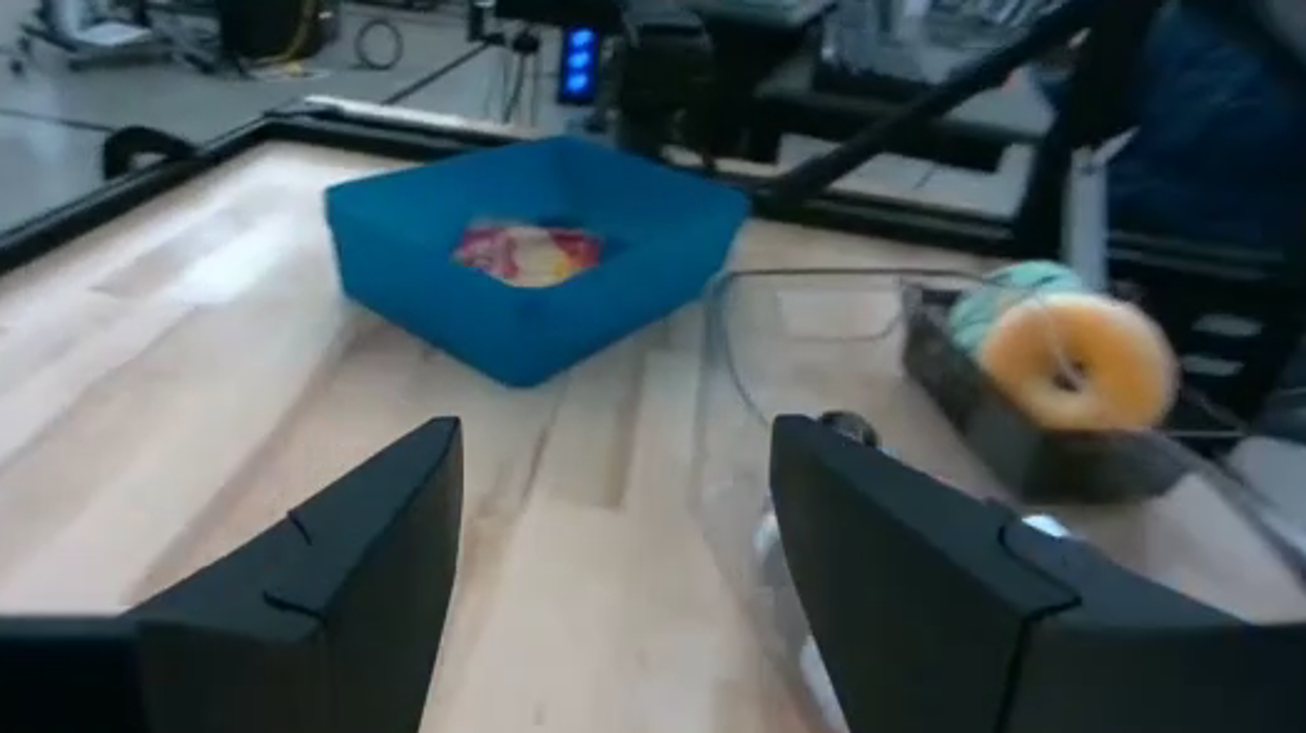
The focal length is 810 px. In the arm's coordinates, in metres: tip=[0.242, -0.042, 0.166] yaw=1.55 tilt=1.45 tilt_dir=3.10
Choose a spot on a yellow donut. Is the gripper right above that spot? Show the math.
Yellow donut: at (1072, 357)
Spot straight below the gripper: below the picture
Gap right in the picture ≈ 0.256 m
Gap up in the picture ≈ 0.247 m
Picture right, in the arm's axes = (cos(yaw), sin(yaw)) = (cos(1.55), sin(1.55)) = (0.021, 1.000)
Picture up, in the arm's axes = (-sin(yaw), cos(yaw)) = (-1.000, 0.021)
Move = gap right · picture right + gap up · picture up = 0.256 · (0.021, 1.000) + 0.247 · (-1.000, 0.021) = (-0.242, 0.261) m
Goal = tip + move = (0.242, -0.042) + (-0.242, 0.261) = (0.000, 0.219) m
Distance to move = √((-0.242)² + 0.261²) = 0.356 m
Lined up (within 0.02 m)? 0.356 ≥ 0.02, so no
